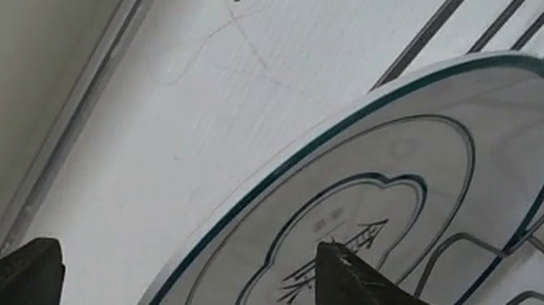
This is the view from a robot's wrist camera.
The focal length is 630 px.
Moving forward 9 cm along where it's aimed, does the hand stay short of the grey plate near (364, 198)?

no

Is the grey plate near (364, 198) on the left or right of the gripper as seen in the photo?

right

